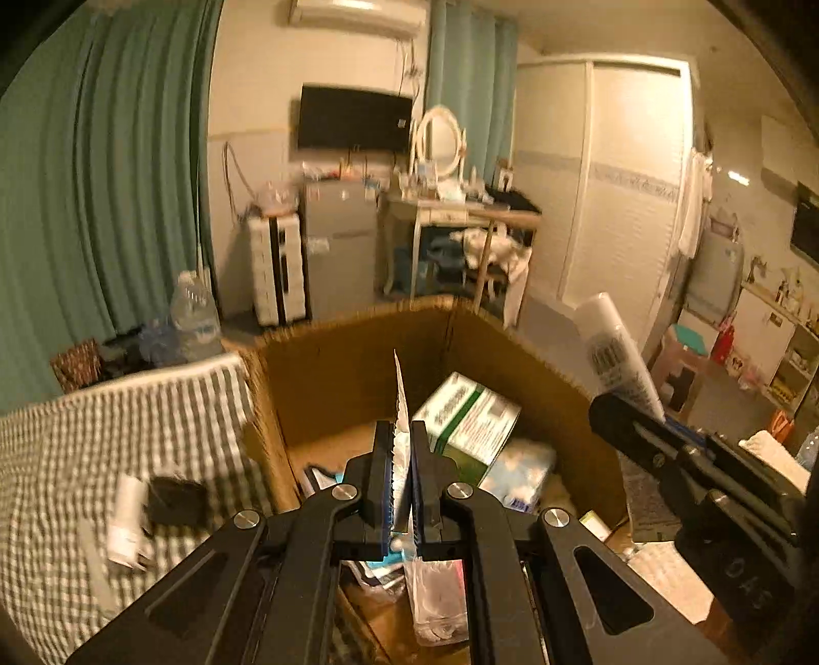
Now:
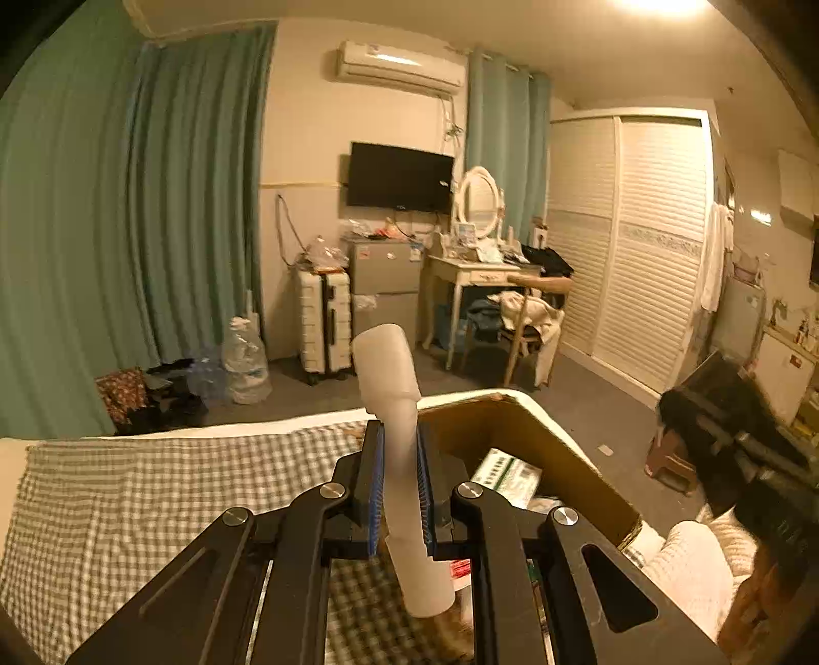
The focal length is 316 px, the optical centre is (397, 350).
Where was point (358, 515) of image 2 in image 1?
on the gripper
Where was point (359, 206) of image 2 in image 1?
[311, 149]
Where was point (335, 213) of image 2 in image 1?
[286, 157]
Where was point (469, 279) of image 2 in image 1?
[428, 218]
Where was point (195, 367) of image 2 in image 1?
[147, 331]
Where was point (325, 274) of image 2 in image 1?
[275, 218]
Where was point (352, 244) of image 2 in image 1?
[303, 186]
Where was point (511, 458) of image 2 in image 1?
[475, 388]
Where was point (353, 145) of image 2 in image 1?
[305, 88]
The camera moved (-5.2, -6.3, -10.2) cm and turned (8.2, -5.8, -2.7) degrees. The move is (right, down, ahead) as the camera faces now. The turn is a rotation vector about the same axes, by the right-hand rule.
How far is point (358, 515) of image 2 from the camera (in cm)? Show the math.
Match in image 1: it moves with the camera, so can't triangulate
Estimated depth ≈ 6.8 cm
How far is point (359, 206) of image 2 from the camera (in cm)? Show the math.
Match in image 1: (311, 149)
Lens distortion: too large to triangulate
Estimated depth ≈ 182.9 cm
